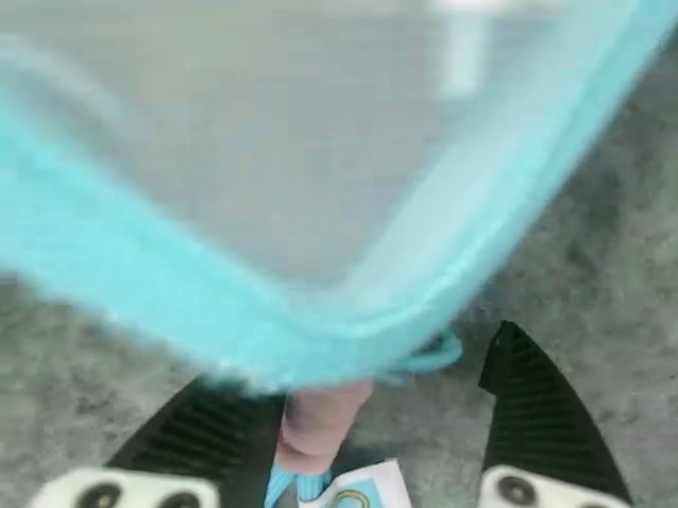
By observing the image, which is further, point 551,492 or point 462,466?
point 462,466

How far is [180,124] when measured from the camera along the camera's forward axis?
108mm

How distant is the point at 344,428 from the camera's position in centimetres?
11.4

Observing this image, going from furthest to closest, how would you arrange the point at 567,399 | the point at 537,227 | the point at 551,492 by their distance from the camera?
1. the point at 537,227
2. the point at 567,399
3. the point at 551,492

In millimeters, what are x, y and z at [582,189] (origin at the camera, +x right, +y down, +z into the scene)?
(57, -16, 117)

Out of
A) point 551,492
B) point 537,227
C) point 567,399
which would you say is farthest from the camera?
point 537,227

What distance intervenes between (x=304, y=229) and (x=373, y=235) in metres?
0.017

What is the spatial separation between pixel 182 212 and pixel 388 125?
0.173 ft

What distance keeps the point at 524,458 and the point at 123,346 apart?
0.317ft

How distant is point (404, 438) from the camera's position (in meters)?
0.130

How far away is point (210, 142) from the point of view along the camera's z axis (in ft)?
0.358

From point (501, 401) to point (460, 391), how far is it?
31 mm

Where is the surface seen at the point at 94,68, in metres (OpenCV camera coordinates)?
(-0.056, -0.041, 0.105)

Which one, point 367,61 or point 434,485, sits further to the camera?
point 434,485

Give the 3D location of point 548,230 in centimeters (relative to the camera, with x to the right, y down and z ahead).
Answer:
(4.9, -0.6, 11.9)

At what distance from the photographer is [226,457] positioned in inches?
3.22

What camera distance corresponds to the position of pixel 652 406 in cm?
13.1

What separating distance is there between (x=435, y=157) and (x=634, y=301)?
2.52 inches

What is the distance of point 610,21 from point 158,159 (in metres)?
0.106

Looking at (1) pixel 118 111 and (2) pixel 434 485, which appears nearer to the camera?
(1) pixel 118 111

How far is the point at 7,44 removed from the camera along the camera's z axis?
10.5cm

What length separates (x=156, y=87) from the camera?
4.18 inches

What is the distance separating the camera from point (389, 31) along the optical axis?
0.353 feet
